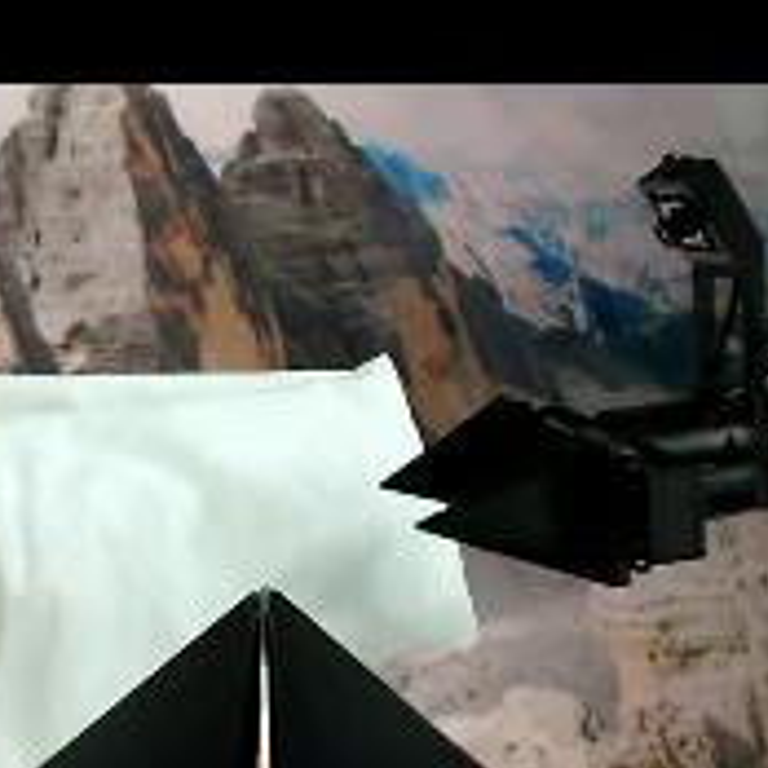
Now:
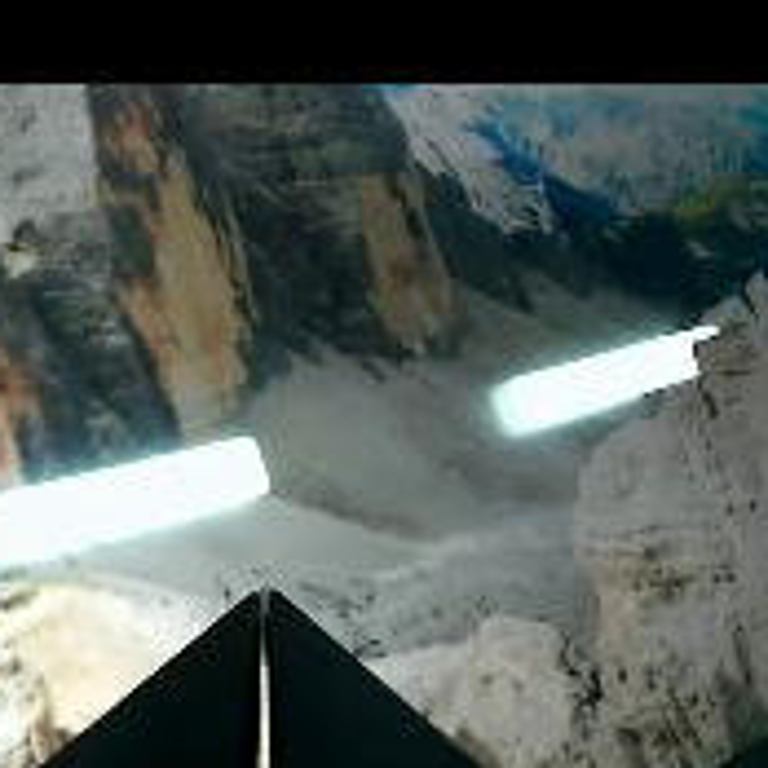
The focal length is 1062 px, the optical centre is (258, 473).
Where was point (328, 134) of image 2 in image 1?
[365, 240]
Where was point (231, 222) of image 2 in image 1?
[272, 322]
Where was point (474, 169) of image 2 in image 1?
[508, 271]
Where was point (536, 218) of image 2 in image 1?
[570, 316]
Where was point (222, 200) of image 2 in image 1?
[264, 302]
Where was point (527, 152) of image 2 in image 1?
[561, 254]
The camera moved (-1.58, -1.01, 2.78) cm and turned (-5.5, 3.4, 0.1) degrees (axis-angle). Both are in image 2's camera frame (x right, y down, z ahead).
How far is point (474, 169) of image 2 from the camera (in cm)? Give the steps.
Same point in image 1: (508, 271)
Lens distortion: small
With the camera's turn undone = (508, 271) rotated by (5.5, -3.4, -0.1) degrees = (447, 166)
Shift in x = 447 − 474 = -27 px
Pixels from centre = 447 − 258 = 189 px
Depth = (focal length × move right − pixels from centre × move ahead) / shift = (1062 × (-1.58) − 189 × 2.78) / (-27) = (-1677.96 − 525.42) / (-27) = -2203.38 / (-27) = 81.6 cm
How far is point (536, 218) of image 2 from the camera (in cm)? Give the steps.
Same point in image 1: (570, 316)
Lens distortion: small
With the camera's turn undone = (570, 316) rotated by (5.5, -3.4, -0.1) degrees = (507, 213)
Shift in x = 507 − 536 = -29 px
Pixels from centre = 507 − 258 = 249 px
Depth = (focal length × move right − pixels from centre × move ahead) / shift = (1062 × (-1.58) − 249 × 2.78) / (-29) = (-1677.96 − 692.22) / (-29) = -2370.18 / (-29) = 81.7 cm
